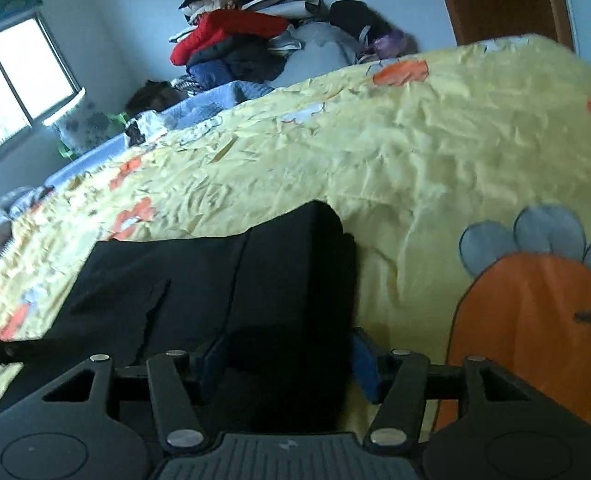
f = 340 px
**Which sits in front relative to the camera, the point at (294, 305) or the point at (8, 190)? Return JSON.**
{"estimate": "point at (294, 305)"}

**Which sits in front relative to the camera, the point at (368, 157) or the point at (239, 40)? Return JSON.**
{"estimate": "point at (368, 157)"}

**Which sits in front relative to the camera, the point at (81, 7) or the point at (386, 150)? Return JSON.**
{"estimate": "point at (386, 150)"}

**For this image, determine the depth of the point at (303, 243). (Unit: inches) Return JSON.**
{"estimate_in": 7.2}

